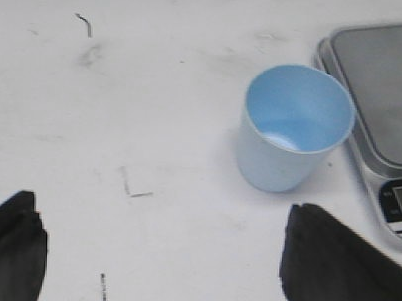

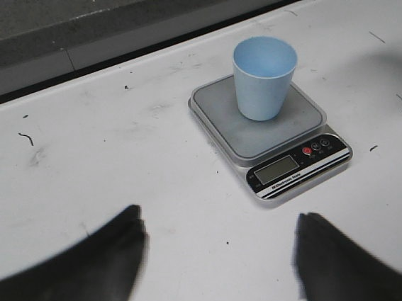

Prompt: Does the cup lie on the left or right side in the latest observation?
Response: Right

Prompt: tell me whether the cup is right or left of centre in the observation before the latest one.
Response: Right

